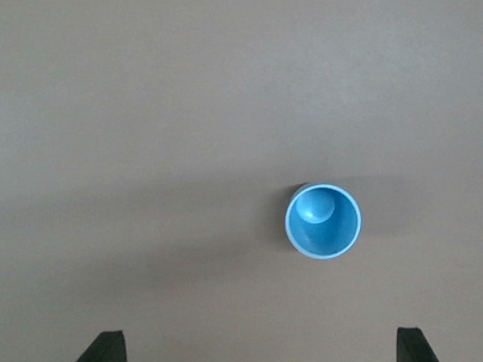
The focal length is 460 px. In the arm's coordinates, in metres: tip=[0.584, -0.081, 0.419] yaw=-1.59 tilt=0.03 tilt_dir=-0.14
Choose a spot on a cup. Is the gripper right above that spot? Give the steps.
Cup: at (324, 220)
Going straight down, the gripper lands at: (279, 189)
Error right in the picture: about 0.056 m
Error up in the picture: about -0.041 m
Picture right, in the arm's axes = (cos(yaw), sin(yaw)) = (cos(-1.59), sin(-1.59)) = (-0.019, -1.000)
Picture up, in the arm's axes = (-sin(yaw), cos(yaw)) = (1.000, -0.019)
Move = error right * picture right + error up * picture up = 0.056 * (-0.019, -1.000) + (-0.041) * (1.000, -0.019) = (-0.042, -0.055) m
New position = tip + move = (0.584, -0.081) + (-0.042, -0.055) = (0.542, -0.136) m
Distance to move = sqrt((-0.042)^2 + (-0.055)^2) = 0.069 m
Lined up (within 0.02 m)? 0.069 >= 0.02, so no
